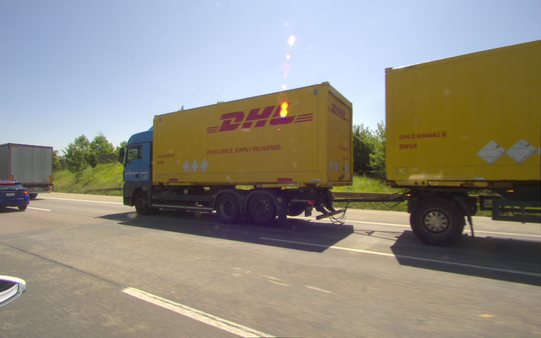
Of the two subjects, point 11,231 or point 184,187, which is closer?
point 11,231

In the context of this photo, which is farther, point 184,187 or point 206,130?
point 184,187

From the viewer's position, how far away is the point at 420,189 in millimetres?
6886

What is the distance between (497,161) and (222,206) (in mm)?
7361

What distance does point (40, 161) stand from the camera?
818 inches

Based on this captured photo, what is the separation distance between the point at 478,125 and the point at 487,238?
3183mm

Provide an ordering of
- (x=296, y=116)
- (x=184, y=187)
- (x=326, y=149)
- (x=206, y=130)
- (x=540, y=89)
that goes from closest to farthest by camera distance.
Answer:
(x=540, y=89), (x=326, y=149), (x=296, y=116), (x=206, y=130), (x=184, y=187)

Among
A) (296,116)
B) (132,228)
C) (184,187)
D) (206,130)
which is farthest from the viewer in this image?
(184,187)

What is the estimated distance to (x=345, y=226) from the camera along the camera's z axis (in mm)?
8881

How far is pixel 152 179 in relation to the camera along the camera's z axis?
11.4 metres

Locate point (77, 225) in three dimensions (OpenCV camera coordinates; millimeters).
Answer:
(-6234, 1598, 8908)

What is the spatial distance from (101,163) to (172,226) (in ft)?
155

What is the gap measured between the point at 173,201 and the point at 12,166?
16.6m

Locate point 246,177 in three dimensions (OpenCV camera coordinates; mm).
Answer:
(-781, 107, 8804)

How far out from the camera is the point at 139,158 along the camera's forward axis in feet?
38.8

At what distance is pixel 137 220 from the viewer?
10.1m

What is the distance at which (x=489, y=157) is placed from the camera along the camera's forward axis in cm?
560

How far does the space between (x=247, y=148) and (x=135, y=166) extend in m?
6.07

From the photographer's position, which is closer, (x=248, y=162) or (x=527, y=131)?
(x=527, y=131)

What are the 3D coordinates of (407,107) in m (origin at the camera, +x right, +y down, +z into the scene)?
(3.15, -1.49, 6.41)

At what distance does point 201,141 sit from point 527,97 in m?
8.72

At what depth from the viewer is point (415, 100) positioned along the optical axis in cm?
632

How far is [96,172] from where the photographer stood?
42841 millimetres
